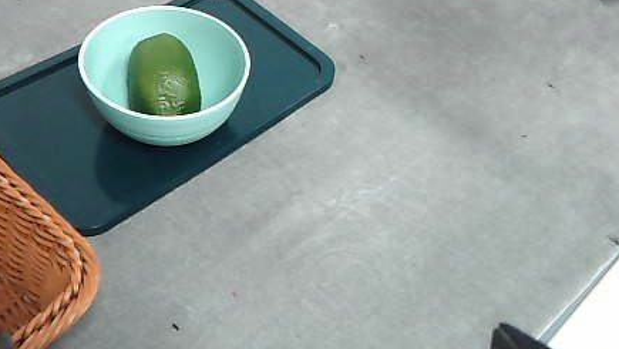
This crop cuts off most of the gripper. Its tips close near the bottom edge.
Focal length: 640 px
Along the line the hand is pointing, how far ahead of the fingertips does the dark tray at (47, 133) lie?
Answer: Estimated 36.1 cm.
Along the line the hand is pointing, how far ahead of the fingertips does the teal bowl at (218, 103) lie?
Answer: Estimated 33.4 cm.
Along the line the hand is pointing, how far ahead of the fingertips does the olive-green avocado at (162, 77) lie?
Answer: Estimated 35.4 cm.
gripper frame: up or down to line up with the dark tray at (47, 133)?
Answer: It's down in the gripper's frame.
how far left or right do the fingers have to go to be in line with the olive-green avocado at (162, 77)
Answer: Roughly 6.7 cm left.
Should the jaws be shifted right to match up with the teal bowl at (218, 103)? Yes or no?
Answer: no
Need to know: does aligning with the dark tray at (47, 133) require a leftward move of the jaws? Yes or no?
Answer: yes
